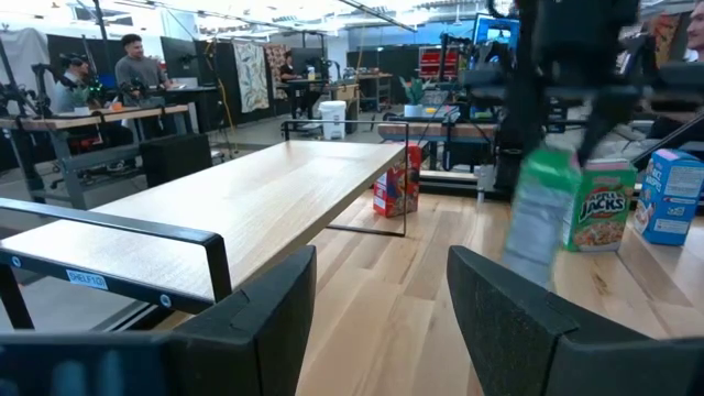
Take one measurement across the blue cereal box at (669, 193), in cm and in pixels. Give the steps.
Actual size ≈ 13.1 cm
Endpoints: (657, 243), (680, 152)
Size in pixels = sqrt((680 - 657)^2 + (243 - 152)^2) = 94 px
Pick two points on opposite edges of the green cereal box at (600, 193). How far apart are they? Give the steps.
Actual size ≈ 13.1 cm
Endpoints: (588, 250), (608, 159)
Size in pixels = sqrt((608 - 588)^2 + (250 - 159)^2) = 93 px
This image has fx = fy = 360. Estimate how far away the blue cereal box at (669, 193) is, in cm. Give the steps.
Distance from the camera = focal length * actual size / size in pixels = 360 * 13.1 / 94 = 50.2 cm
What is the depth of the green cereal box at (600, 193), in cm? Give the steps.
Distance from the camera = focal length * actual size / size in pixels = 360 * 13.1 / 93 = 50.7 cm
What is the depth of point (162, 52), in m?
3.40
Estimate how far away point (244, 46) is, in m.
2.96
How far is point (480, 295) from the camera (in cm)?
8.4
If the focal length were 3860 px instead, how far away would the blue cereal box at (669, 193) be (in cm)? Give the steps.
Distance from the camera = focal length * actual size / size in pixels = 3860 * 13.1 / 94 = 537.9 cm
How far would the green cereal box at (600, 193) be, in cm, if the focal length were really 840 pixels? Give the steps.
Distance from the camera = focal length * actual size / size in pixels = 840 * 13.1 / 93 = 118.3 cm
